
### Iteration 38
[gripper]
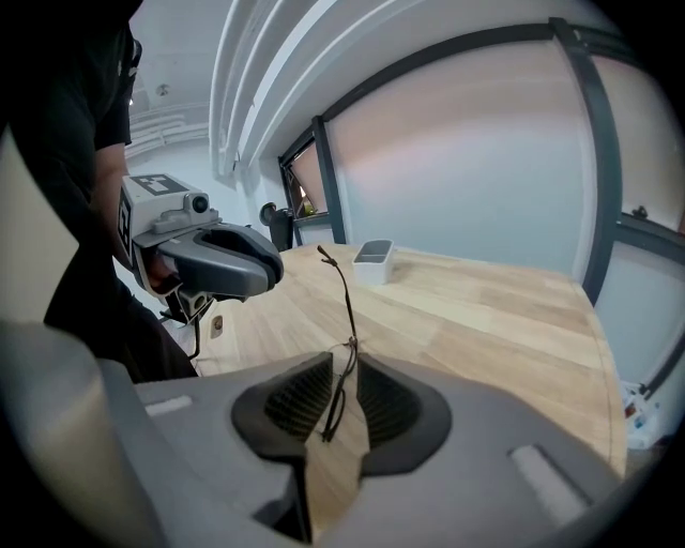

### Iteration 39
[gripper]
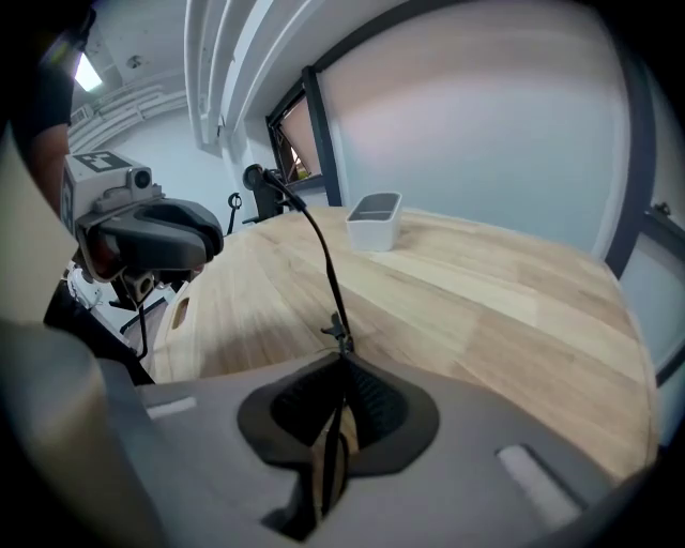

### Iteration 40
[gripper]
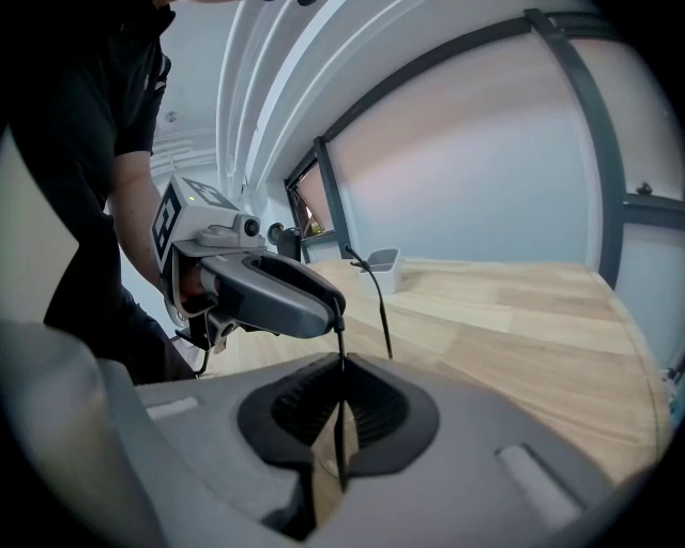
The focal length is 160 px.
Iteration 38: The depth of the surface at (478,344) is 0.19 meters.
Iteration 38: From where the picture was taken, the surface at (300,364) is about 0.09 meters away.
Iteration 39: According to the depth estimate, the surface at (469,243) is 0.27 meters from the camera.
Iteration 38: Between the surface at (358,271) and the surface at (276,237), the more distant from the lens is the surface at (276,237).
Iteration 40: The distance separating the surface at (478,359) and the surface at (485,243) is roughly 0.80 meters.
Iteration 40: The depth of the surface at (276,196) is 1.90 meters.
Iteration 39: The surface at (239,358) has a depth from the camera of 0.15 meters.
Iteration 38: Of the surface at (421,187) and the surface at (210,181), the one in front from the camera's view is the surface at (421,187).
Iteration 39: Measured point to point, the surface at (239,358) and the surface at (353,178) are 1.25 meters apart.
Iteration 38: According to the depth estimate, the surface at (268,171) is 1.71 meters from the camera.
